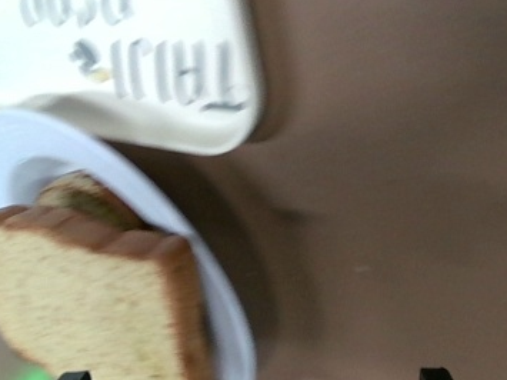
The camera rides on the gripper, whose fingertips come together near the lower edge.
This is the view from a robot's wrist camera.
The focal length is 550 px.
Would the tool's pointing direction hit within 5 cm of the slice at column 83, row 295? no
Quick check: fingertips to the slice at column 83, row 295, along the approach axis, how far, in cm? 11.2 cm
